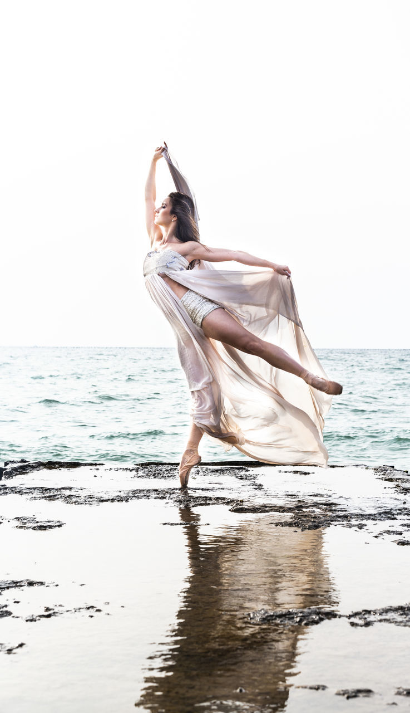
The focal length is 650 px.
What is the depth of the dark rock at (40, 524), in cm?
380.7
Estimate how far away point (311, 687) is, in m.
1.846
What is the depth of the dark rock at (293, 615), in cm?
238.1
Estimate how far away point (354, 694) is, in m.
1.811
